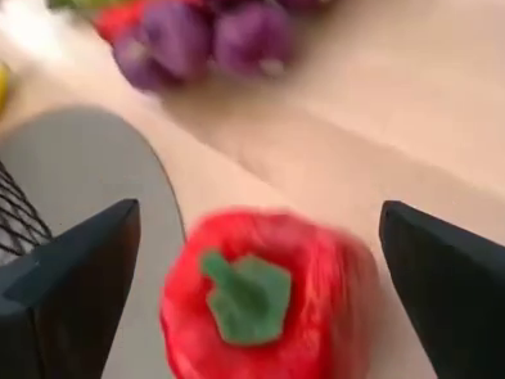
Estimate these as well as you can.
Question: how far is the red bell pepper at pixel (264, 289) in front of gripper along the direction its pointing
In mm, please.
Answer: 15

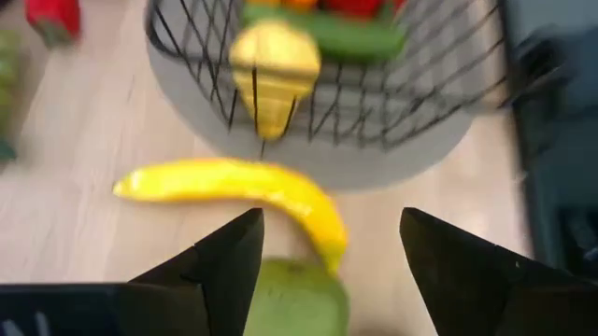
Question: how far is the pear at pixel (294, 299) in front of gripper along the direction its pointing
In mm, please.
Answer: 58

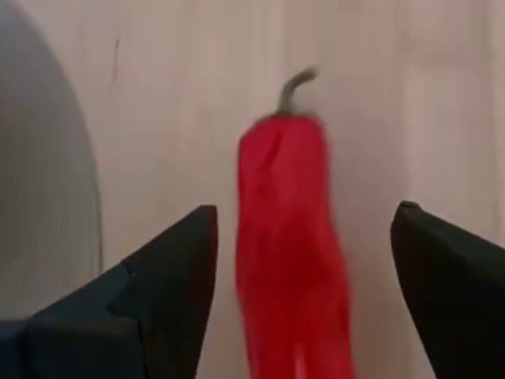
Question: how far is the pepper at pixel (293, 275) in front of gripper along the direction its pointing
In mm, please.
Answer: 8

